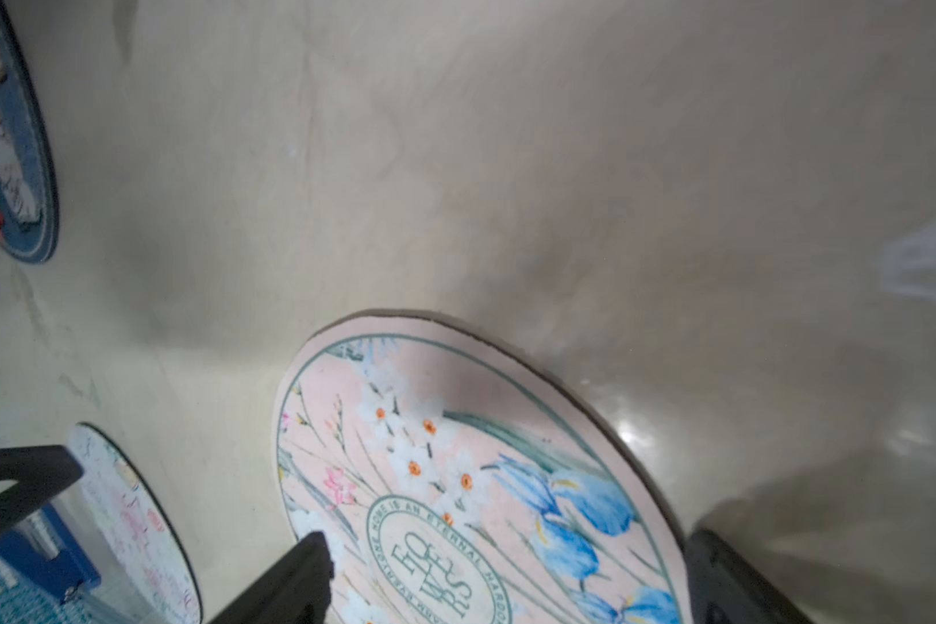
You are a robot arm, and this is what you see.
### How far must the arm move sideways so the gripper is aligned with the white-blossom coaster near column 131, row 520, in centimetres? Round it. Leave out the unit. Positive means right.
-30

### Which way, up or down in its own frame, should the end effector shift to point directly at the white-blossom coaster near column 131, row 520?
down

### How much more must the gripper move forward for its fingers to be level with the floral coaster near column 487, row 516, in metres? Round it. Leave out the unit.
0.02

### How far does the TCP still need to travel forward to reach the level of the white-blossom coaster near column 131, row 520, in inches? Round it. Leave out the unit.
6

